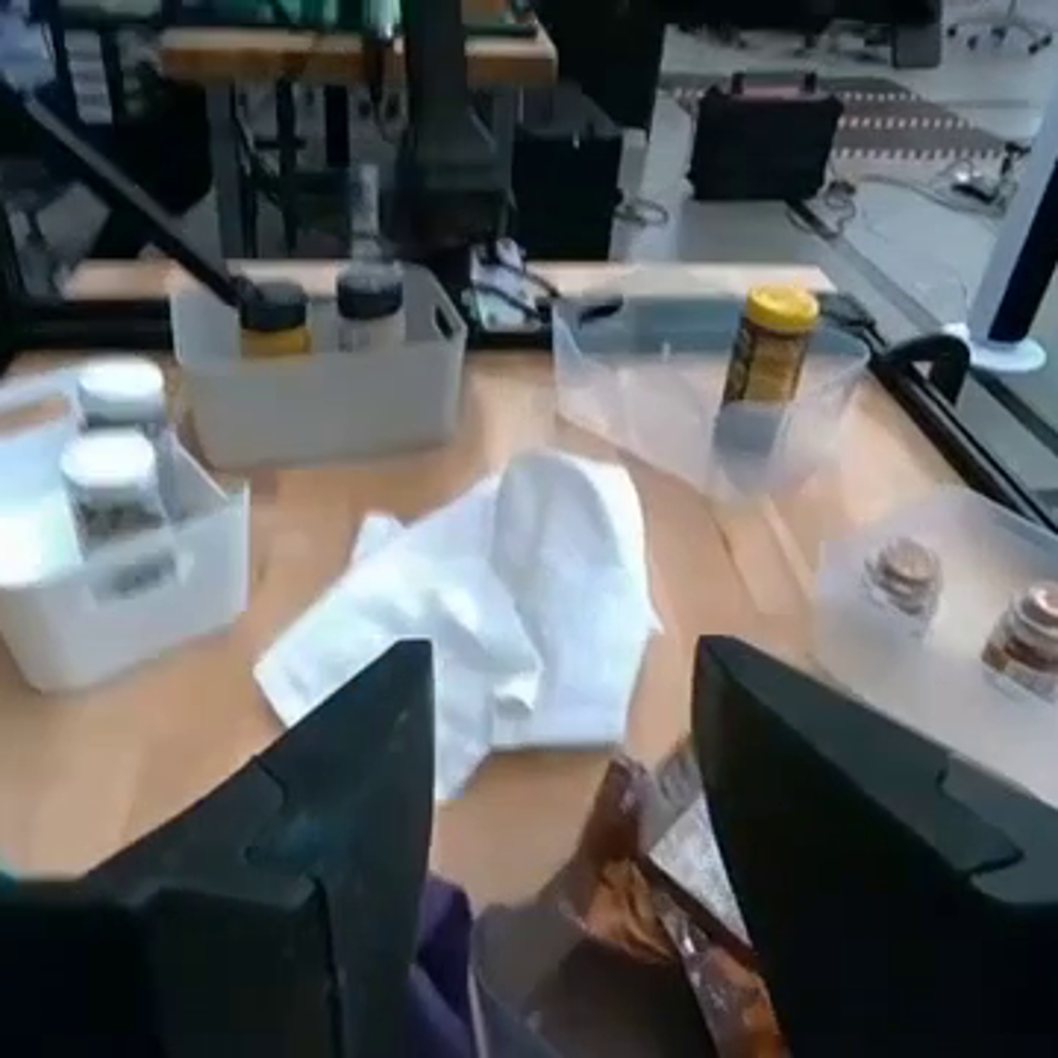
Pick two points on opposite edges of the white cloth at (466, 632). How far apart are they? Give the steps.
Real size ≈ 20.2 cm
Endpoints: (268, 696), (646, 575)
Size in pixels = sqrt((646 - 268)^2 + (696 - 575)^2) = 397 px
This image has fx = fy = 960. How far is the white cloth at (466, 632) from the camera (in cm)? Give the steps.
Distance = focal length * real size / size in pixels = 960 * 20.2 / 397 = 48.8 cm
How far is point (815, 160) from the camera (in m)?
4.029
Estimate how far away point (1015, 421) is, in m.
2.635
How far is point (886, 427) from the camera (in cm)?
72.9
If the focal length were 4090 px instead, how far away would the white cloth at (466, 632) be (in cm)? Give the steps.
Distance = focal length * real size / size in pixels = 4090 * 20.2 / 397 = 208.1 cm
